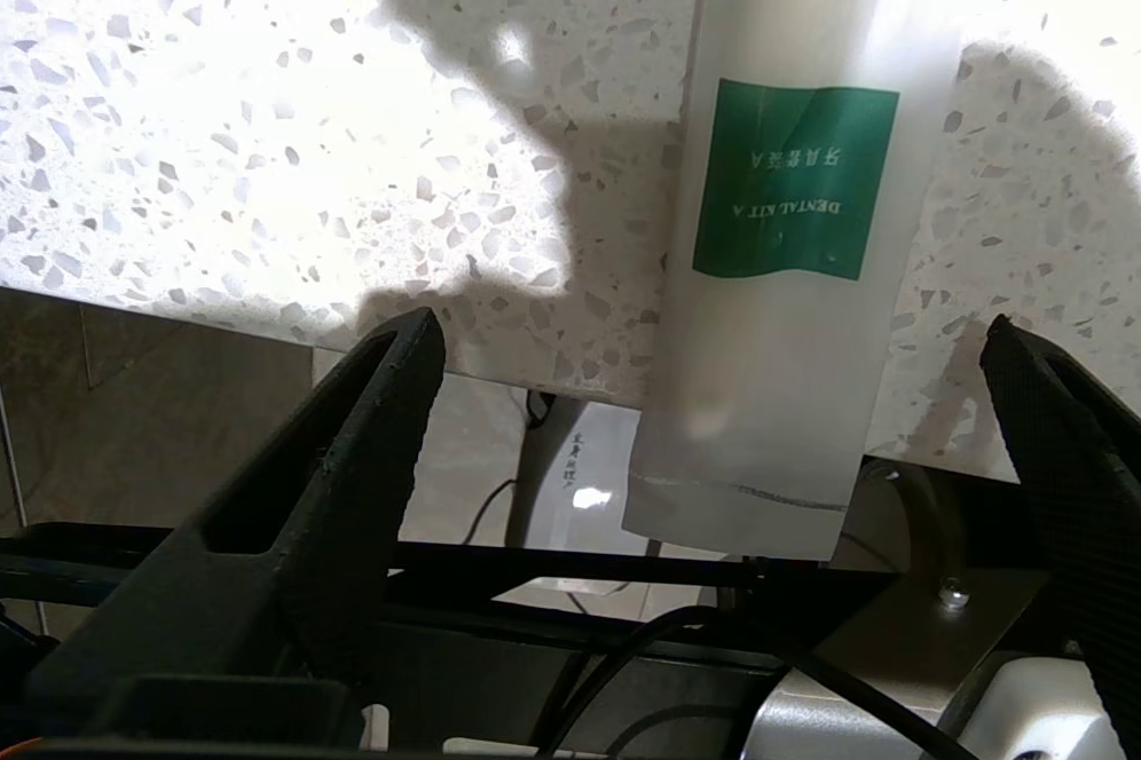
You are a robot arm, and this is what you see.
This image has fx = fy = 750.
Q: Suppose a robot drags the long pale plastic-wrapped packet at pixel (829, 39) a little to the left. Relative to the image, is that away from the centre or toward the centre?
A: Toward the centre.
Q: Laying a cloth over one half of the frame, right or left, which half leaves the long pale plastic-wrapped packet at pixel (829, 39) uncovered?
A: Left.
